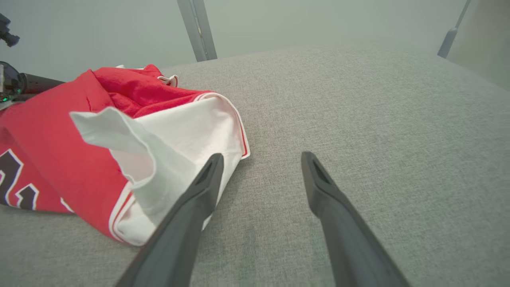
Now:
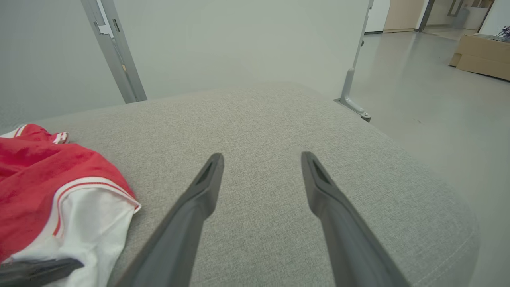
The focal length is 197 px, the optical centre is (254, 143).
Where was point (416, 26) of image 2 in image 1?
out of view
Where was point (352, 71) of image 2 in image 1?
[454, 31]
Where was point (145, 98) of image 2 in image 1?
[216, 59]
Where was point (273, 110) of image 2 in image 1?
[378, 67]
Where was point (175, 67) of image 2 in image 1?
[247, 25]
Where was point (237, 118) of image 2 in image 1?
[335, 74]
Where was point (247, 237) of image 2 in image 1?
[378, 210]
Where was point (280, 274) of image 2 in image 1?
[427, 261]
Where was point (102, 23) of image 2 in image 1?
out of view
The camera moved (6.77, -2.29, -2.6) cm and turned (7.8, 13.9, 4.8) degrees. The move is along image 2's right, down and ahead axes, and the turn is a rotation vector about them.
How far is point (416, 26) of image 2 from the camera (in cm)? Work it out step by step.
Same point in image 1: out of view, so can't triangulate
Depth ~ 329.5 cm
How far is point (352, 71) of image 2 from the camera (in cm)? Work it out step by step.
Same point in image 1: (454, 31)
Lens distortion: too large to triangulate
Depth ~ 100.8 cm
